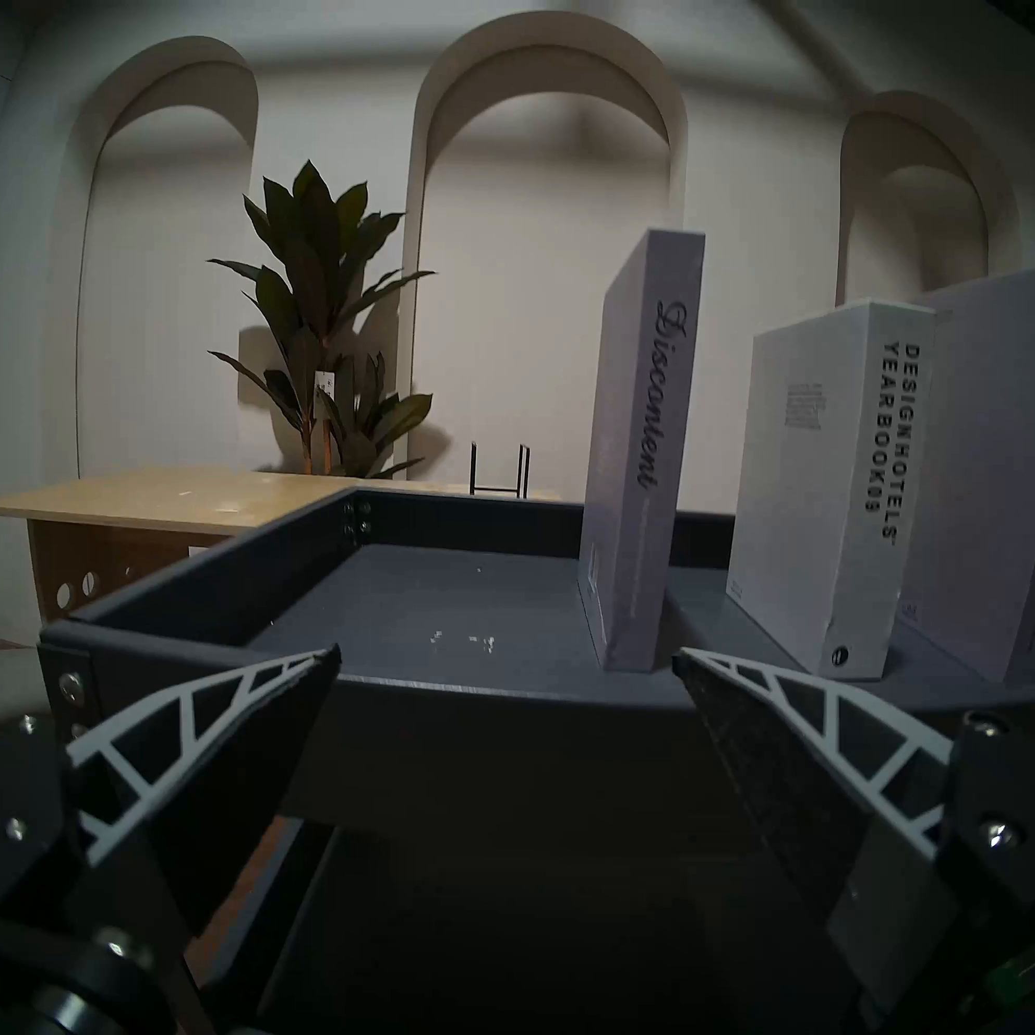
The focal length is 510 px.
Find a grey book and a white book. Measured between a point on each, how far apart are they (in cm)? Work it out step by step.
Grey book: at (647, 339), depth ≈ 25.3 cm
White book: at (838, 400), depth ≈ 27.9 cm
Offset in the image plane ≈ 12.3 cm
Depth offset = 27.9 − 25.3 = 2.6 cm
Total distance = √(offset in the image plane² + depth offset²) = √(12.3² + 2.6²) = 12.6 cm
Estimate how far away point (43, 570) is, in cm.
89.6
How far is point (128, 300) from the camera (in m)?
1.578
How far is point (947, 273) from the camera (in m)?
1.555
